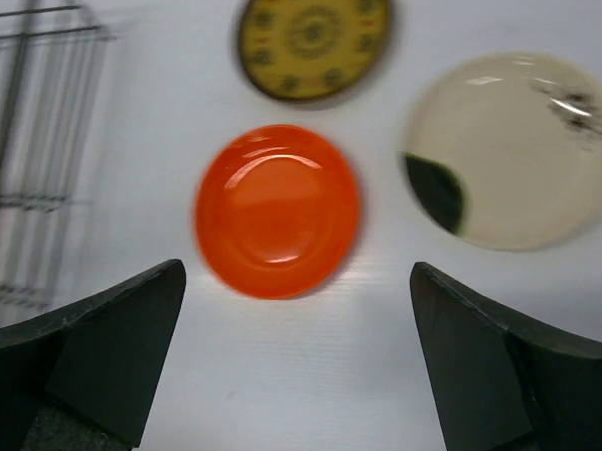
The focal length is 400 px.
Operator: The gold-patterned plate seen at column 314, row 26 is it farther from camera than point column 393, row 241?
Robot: Yes
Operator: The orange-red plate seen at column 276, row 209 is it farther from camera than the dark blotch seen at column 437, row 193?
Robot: Yes
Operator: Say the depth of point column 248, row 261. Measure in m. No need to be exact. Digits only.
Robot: 0.35
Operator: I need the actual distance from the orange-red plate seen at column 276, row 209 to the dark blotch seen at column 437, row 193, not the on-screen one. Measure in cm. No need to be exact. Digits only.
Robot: 14
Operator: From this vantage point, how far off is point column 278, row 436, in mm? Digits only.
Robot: 322
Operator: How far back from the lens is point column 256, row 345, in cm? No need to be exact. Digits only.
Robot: 34
